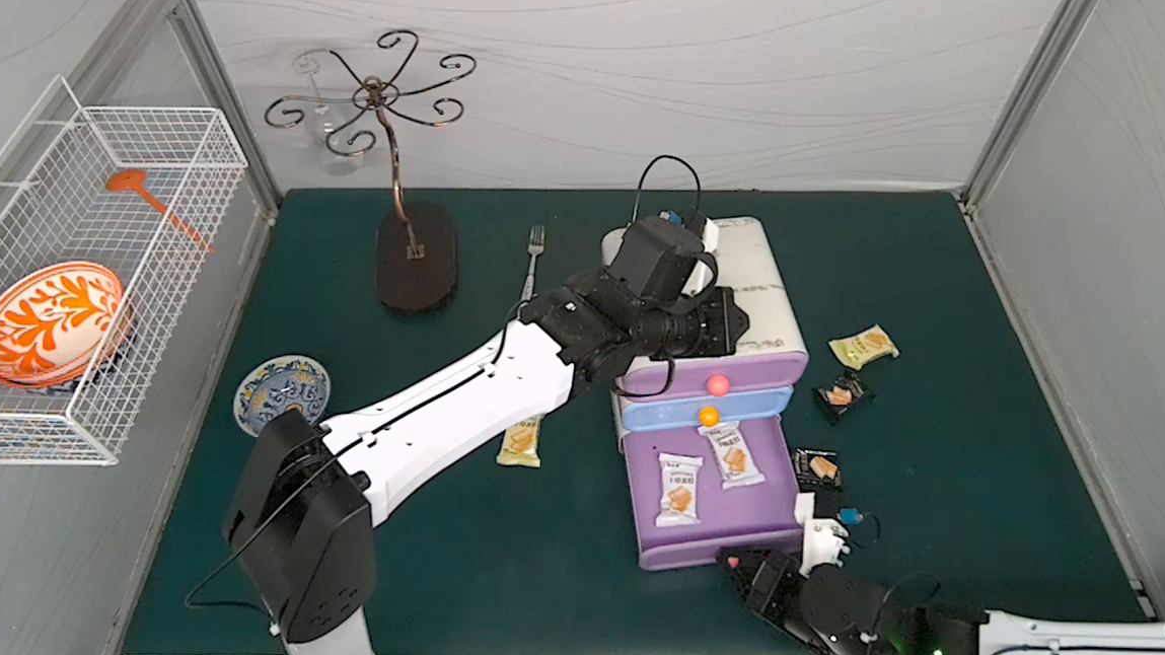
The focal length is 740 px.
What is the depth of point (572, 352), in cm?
55.6
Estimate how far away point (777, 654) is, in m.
0.794
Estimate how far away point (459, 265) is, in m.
1.138
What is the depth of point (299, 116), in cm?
85.7
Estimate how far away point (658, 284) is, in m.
0.618
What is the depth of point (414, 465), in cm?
47.5
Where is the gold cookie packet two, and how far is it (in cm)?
(857, 351), 103.1 cm
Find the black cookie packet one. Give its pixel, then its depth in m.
(832, 403), 0.984 m
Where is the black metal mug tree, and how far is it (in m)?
(415, 251), 1.129 m
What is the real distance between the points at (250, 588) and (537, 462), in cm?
47.6
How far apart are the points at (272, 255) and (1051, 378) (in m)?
1.184
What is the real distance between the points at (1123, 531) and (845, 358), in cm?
39.2
